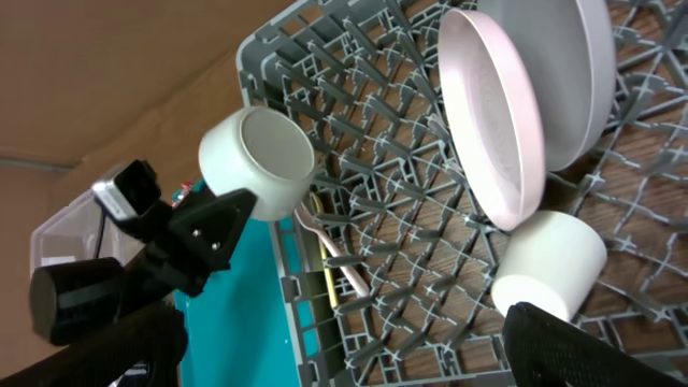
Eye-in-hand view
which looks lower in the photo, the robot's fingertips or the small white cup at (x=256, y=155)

The robot's fingertips

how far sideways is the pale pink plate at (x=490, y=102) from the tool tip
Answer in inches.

5.5 inches to the right

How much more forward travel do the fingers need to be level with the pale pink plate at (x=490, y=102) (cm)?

26.6 centimetres

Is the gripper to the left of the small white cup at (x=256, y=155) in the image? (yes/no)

No

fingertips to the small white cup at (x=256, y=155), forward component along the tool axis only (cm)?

22.9 centimetres

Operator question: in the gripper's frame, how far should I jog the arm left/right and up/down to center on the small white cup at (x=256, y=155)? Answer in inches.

3.1 inches to the left; 1.2 inches down

